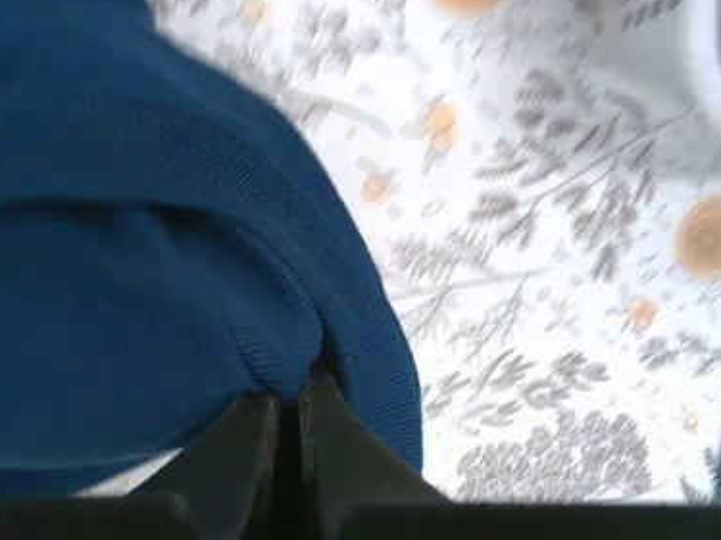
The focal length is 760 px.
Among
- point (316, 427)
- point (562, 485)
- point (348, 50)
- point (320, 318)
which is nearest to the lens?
point (316, 427)

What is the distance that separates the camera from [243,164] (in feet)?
0.512

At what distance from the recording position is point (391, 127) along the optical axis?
33.0 centimetres

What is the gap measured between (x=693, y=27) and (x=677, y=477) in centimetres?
24.6

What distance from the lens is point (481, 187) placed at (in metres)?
0.347

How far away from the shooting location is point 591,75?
0.357 m

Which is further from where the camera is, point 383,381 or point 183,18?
point 183,18

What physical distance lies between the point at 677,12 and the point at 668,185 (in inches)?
4.99

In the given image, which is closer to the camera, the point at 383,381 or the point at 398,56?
the point at 383,381

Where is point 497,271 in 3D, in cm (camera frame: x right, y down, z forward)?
(6.2, 0.1, 35.4)

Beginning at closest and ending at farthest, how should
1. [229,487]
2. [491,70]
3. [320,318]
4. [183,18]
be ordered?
[229,487], [320,318], [183,18], [491,70]

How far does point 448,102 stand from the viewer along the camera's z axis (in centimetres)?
33.7

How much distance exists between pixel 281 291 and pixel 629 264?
0.892ft

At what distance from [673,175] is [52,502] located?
386 millimetres

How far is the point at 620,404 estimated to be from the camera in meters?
0.384

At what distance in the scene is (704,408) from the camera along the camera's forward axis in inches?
15.77

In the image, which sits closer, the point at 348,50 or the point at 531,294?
the point at 348,50

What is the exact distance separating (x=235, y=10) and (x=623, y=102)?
186 mm

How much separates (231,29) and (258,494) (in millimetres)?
258

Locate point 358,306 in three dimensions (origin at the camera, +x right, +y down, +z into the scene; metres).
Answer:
(-0.001, 0.007, 0.150)

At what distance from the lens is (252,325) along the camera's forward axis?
0.463 feet

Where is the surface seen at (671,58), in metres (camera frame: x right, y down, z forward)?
(0.110, -0.075, 0.276)

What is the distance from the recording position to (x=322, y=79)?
0.318 m
